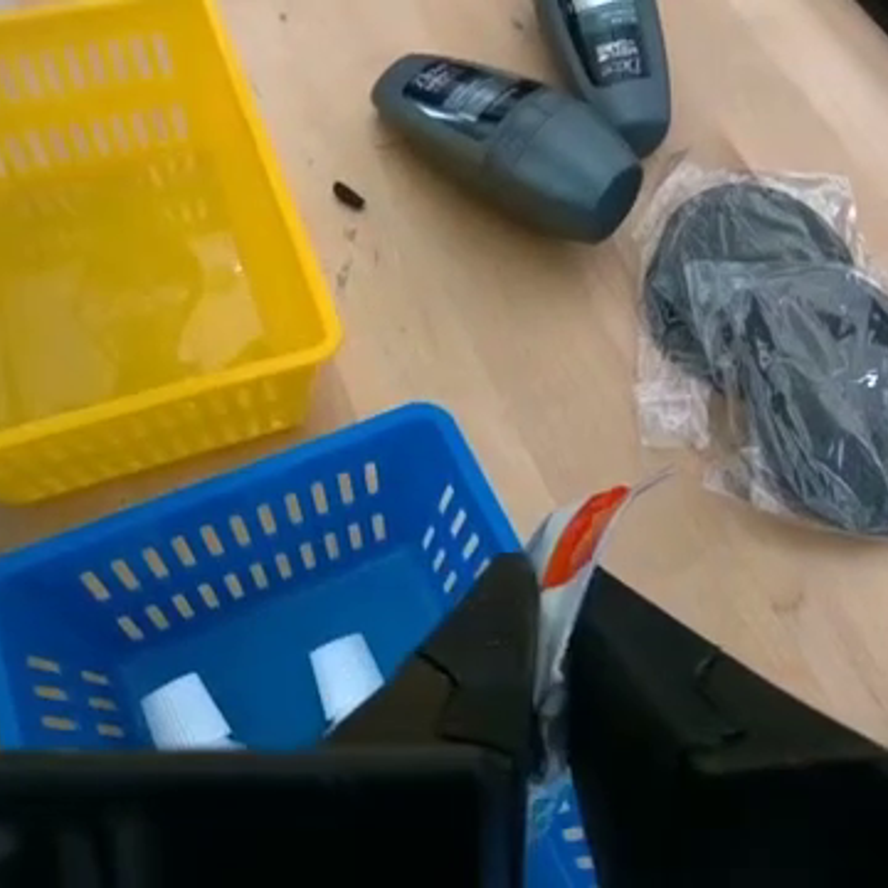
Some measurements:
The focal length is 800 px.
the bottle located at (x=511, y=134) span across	0.041 meters
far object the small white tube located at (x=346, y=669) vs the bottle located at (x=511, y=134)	the bottle
